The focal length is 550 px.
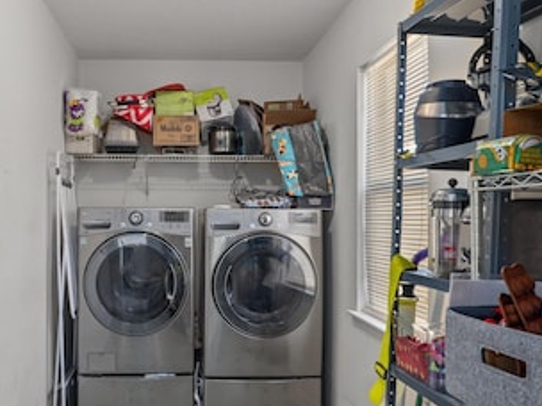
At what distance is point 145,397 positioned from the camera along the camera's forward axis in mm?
3175

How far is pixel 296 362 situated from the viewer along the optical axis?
331cm

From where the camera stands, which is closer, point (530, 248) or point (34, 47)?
point (530, 248)

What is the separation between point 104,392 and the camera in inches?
123

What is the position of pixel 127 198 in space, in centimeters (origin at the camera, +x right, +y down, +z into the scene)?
(-109, -3, 400)

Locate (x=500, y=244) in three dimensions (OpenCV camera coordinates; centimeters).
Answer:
(49, 9, 130)

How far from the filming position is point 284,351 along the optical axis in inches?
130

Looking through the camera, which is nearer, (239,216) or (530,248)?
(530,248)

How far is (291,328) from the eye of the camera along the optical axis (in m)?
3.31

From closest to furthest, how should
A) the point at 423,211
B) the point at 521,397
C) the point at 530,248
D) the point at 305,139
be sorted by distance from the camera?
the point at 521,397
the point at 530,248
the point at 423,211
the point at 305,139

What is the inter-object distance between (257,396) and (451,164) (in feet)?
6.71

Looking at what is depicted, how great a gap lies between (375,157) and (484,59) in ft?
4.39

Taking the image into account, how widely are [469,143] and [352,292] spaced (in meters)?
1.75

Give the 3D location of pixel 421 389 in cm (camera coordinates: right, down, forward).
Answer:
(41, 52, 160)

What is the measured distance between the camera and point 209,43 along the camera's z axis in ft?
12.5

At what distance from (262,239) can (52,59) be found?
1.68 m

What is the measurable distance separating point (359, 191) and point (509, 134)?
175 centimetres

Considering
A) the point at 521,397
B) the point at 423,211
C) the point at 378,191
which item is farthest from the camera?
the point at 378,191

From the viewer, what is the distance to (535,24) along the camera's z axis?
1.68 m

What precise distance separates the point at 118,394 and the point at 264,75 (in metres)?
2.58

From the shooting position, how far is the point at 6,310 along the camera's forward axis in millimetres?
2239

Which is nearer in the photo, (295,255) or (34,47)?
(34,47)

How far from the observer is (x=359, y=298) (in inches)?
116
